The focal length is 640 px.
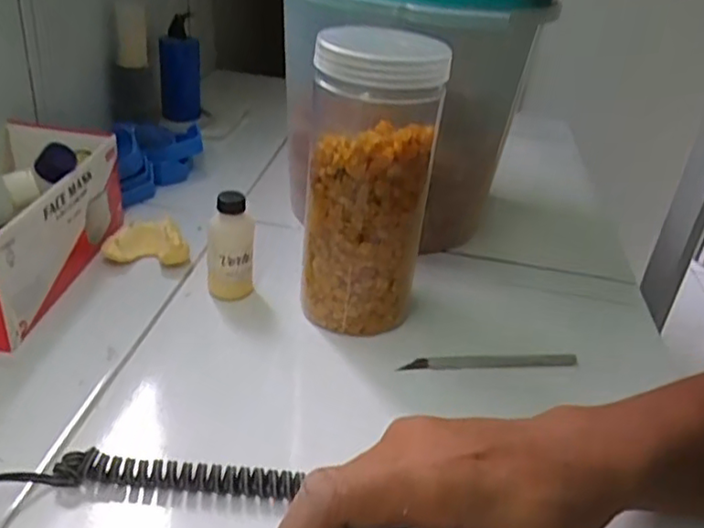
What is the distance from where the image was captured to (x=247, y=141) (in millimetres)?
859

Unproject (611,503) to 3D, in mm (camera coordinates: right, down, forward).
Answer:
(112, 104, 277)

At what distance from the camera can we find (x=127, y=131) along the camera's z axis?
0.656 metres

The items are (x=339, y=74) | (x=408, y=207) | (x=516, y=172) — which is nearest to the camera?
(x=339, y=74)

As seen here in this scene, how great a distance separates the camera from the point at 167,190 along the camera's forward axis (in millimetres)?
670

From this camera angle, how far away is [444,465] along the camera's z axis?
23.5 centimetres

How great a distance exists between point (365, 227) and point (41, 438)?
0.973 ft

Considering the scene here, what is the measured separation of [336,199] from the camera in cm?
43.5

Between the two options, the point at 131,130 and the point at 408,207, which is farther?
the point at 131,130

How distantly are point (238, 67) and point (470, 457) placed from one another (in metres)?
1.035

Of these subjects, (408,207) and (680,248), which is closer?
(408,207)

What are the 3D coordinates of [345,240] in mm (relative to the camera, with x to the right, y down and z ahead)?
(-5, -16, 448)

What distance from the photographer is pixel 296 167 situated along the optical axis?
2.036ft

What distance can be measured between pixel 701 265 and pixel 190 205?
90.73 inches

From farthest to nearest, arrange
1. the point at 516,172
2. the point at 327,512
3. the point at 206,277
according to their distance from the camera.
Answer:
the point at 516,172, the point at 206,277, the point at 327,512

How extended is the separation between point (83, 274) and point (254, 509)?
0.887ft

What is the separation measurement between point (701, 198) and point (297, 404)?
3.925 feet

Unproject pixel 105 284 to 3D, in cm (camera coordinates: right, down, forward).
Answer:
(-20.5, 1.7, 53.1)

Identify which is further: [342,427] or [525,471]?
[342,427]

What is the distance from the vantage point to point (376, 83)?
1.278ft

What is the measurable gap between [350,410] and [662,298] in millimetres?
1205

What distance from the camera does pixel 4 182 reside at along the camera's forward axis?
455 millimetres

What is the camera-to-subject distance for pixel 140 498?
0.354m
